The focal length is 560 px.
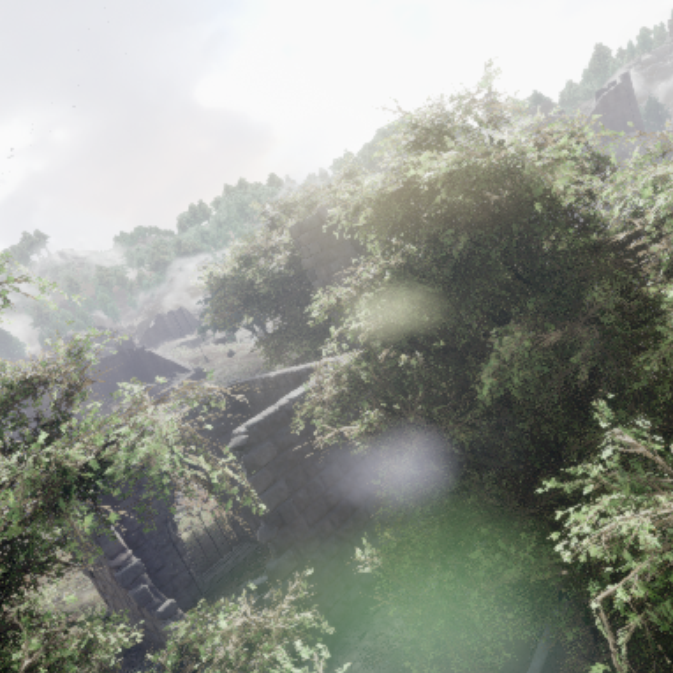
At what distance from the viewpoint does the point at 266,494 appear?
418 inches

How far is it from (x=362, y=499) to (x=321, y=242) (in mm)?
10105

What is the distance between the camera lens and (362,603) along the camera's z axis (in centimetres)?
1167

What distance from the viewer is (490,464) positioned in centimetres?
705

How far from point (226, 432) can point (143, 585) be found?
522cm

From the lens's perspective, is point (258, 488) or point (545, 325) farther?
point (258, 488)

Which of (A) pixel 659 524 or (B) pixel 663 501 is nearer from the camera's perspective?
(B) pixel 663 501

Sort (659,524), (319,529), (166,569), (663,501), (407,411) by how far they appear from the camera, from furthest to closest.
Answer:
(166,569), (319,529), (407,411), (659,524), (663,501)

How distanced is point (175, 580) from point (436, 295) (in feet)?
39.3

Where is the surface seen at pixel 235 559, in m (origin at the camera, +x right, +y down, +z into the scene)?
(-2.86, 6.40, 16.01)

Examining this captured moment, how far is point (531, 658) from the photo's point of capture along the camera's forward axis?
8793mm

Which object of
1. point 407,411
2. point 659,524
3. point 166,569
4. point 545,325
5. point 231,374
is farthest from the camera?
point 231,374

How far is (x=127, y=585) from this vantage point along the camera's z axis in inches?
482

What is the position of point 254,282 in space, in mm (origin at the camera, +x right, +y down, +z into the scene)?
(-3361, -2179, 24427)

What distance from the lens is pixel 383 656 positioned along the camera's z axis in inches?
393

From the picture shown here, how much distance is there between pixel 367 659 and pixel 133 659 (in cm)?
639

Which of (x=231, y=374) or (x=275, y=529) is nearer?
(x=275, y=529)

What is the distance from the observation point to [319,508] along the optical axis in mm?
11434

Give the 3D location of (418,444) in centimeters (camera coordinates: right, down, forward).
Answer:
(86, 113, 571)

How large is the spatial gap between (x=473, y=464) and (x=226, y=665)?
3688 millimetres

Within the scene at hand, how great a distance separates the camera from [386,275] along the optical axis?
7415 mm

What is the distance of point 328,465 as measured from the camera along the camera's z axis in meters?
11.8

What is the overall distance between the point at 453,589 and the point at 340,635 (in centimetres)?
752
